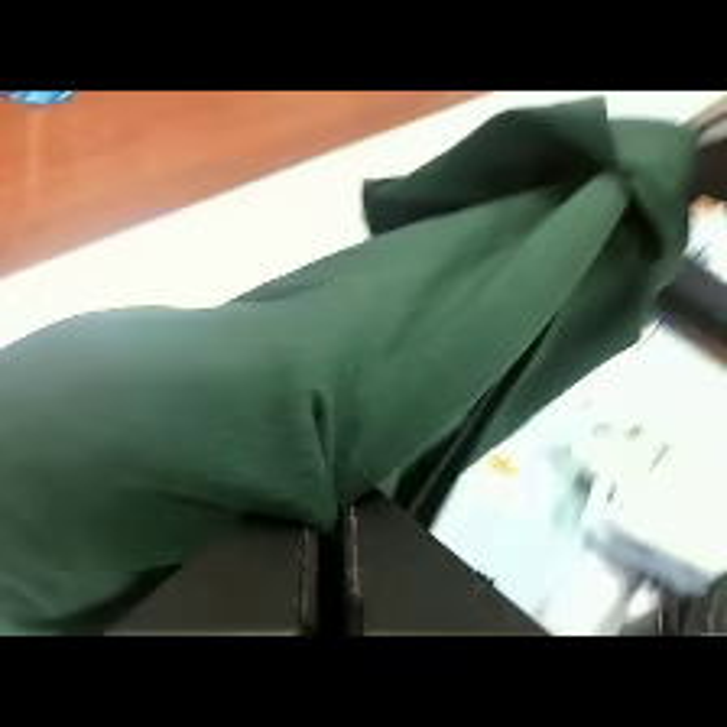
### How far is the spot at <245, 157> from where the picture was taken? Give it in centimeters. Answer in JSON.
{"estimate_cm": 104.7}

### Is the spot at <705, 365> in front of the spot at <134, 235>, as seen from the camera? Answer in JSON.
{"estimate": false}

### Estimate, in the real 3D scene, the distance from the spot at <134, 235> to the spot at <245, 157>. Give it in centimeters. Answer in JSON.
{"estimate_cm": 23.1}

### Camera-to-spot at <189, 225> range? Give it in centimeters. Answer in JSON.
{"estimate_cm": 93.1}

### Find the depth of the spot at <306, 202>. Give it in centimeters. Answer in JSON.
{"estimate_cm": 103.1}

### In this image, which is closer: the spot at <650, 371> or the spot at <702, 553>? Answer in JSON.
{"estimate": "spot at <702, 553>"}

